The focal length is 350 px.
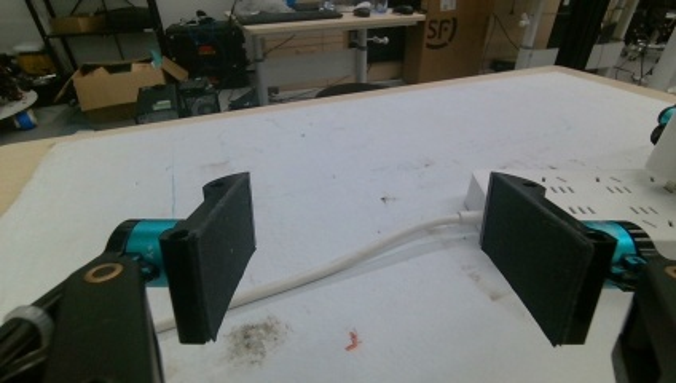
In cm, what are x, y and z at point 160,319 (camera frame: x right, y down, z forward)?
(-10.4, 7.5, 20.0)

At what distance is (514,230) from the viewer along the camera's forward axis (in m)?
0.093

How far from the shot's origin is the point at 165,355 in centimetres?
18.3

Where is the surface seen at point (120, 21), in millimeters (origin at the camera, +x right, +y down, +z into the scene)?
(-1542, -1203, 2429)

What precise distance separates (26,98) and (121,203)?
2.678 m

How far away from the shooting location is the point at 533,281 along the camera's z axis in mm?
85

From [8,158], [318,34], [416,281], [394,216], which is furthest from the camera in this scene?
[318,34]

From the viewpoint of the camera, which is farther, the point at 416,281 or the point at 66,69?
the point at 66,69

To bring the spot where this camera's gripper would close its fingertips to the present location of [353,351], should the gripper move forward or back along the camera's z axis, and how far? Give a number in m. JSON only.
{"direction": "forward", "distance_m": 0.072}

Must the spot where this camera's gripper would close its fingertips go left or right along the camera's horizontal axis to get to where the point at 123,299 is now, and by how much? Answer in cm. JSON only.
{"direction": "left", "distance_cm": 4.5}

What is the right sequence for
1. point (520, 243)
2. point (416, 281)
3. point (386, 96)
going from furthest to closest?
point (386, 96) → point (416, 281) → point (520, 243)

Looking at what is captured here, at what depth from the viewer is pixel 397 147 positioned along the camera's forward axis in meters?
0.382

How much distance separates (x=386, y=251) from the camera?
0.247 m

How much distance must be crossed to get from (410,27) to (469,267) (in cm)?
269.8

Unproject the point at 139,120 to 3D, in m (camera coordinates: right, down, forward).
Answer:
(-0.796, -0.284, 1.378)

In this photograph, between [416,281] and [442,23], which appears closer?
[416,281]

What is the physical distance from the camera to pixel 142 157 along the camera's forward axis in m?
0.371

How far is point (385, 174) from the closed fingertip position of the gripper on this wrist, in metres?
0.225

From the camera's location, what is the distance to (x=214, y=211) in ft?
0.257

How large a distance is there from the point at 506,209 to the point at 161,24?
2968 millimetres

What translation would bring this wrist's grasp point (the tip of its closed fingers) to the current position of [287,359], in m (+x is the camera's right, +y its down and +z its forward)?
(-0.036, 0.086, 0.069)

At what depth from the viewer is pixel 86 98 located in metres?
2.029

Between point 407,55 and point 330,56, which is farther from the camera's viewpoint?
point 407,55

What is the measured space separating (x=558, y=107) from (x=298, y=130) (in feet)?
1.184

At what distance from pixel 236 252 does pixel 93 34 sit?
3074 millimetres

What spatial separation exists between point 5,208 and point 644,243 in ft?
1.380

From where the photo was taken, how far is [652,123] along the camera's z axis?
0.429 metres
